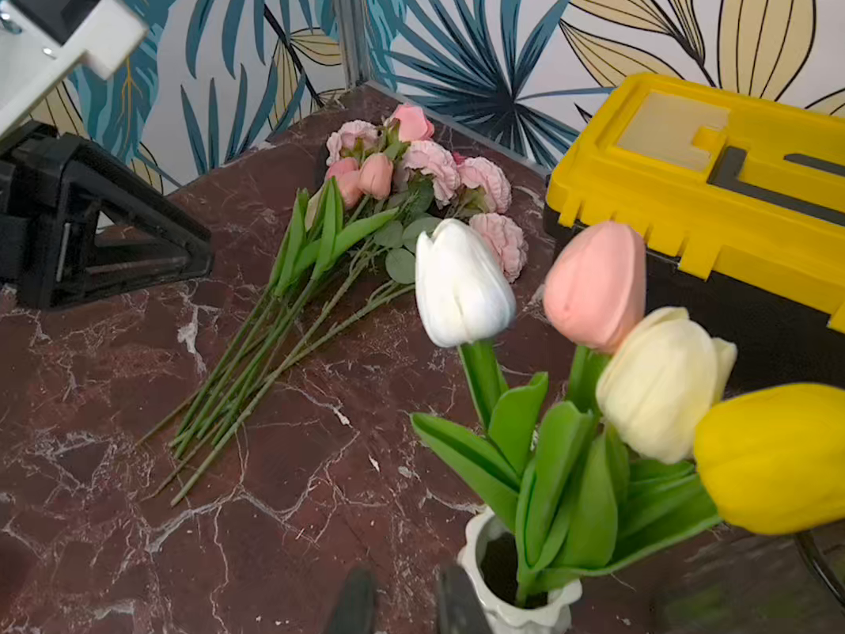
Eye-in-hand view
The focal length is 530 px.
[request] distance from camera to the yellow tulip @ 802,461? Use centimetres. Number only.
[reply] 13.2
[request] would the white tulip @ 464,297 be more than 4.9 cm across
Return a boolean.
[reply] false
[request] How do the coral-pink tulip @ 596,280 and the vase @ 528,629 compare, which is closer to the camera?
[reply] coral-pink tulip
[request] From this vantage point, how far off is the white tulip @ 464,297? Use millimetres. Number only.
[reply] 184
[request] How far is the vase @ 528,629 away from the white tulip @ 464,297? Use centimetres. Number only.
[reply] 14.9
